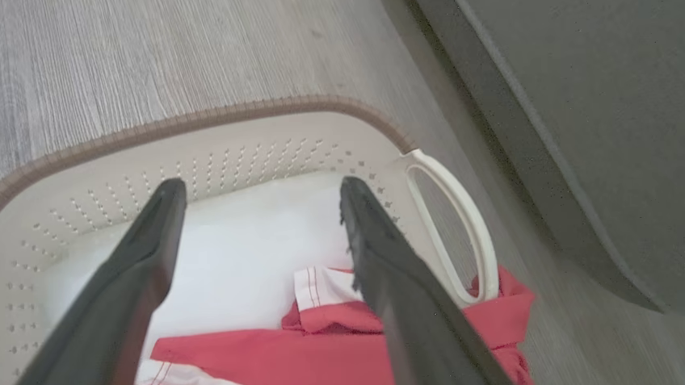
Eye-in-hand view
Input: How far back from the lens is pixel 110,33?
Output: 377 millimetres, roughly.
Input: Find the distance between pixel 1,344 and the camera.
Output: Estimated at 197 millimetres.
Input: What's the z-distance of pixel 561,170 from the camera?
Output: The depth is 380 millimetres.
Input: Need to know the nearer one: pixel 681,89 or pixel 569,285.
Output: Pixel 681,89, by the look of it.
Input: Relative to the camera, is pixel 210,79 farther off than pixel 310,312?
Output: Yes.
